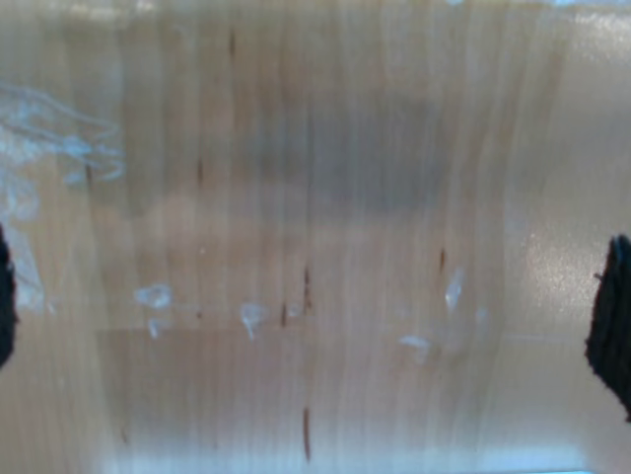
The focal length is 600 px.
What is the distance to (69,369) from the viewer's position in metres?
0.134

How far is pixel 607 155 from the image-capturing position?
0.385ft

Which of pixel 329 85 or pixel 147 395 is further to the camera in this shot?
pixel 147 395

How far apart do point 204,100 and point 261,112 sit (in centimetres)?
1.1

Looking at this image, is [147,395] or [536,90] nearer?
[536,90]

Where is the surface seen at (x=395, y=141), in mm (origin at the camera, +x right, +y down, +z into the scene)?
(14, -18, 115)

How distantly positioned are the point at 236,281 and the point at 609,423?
9.6 centimetres

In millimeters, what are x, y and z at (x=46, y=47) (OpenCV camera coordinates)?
(-48, -33, 106)

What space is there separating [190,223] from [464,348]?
0.066 m

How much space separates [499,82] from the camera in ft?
0.363

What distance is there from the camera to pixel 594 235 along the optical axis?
0.408 ft

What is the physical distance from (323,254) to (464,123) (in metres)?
0.038

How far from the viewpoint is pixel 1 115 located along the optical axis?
0.363 ft

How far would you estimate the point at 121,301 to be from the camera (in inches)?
5.02

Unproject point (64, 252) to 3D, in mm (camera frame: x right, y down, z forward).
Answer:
(-52, 4, 122)

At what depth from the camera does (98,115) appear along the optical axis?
11.1cm

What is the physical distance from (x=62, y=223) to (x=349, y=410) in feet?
0.247

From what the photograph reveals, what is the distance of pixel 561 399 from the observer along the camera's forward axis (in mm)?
142

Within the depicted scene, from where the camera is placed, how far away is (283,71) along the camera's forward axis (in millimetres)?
109

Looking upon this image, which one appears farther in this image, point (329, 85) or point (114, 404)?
point (114, 404)
